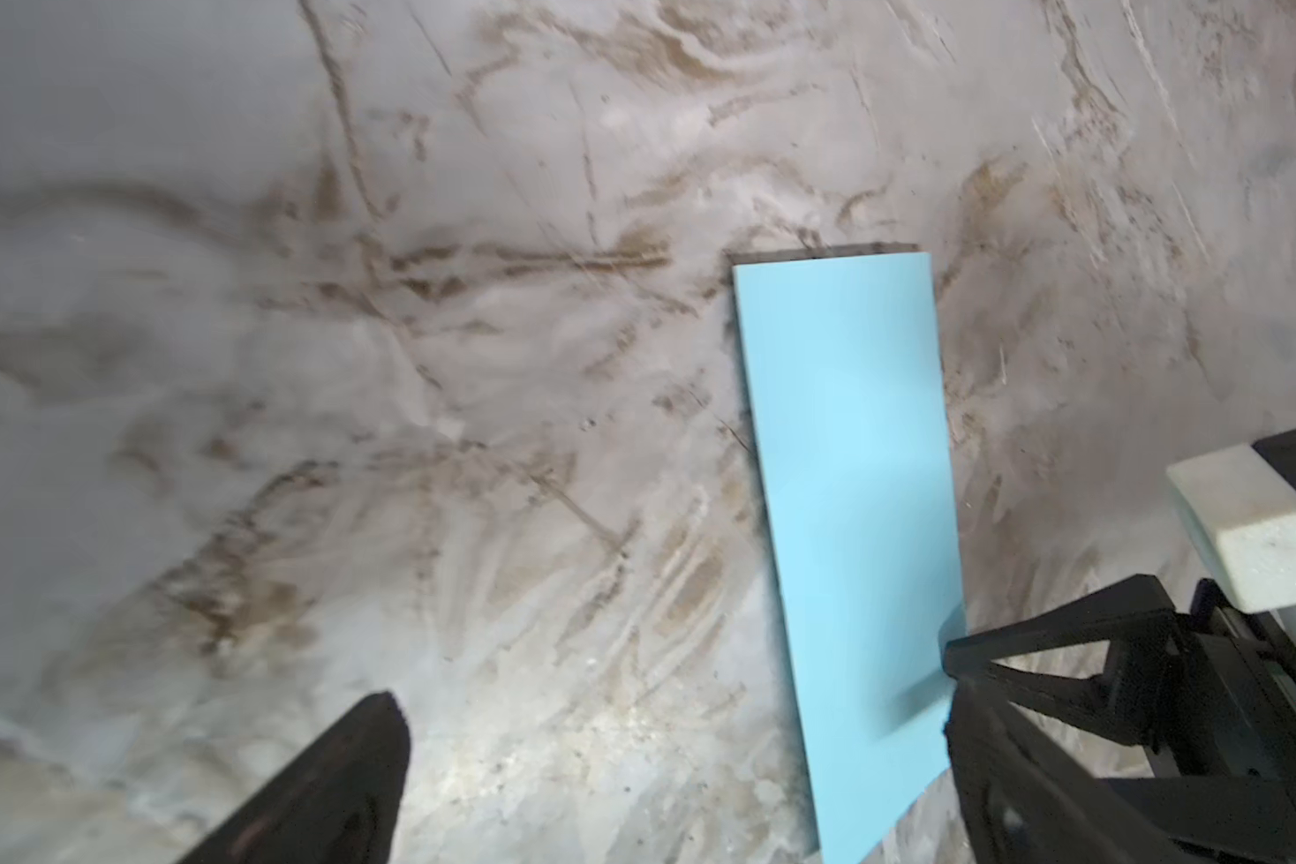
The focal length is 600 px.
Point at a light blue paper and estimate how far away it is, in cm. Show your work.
Location: (835, 319)
Endpoints: (831, 259), (891, 826)
Size in pixels = sqrt((891 - 831)^2 + (826 - 259)^2) = 570 px
Actual size: about 20.1 cm
Depth = focal length * actual size / size in pixels = 600 * 20.1 / 570 = 21.2 cm
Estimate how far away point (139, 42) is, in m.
0.121
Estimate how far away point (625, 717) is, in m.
0.172
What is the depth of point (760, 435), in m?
0.199
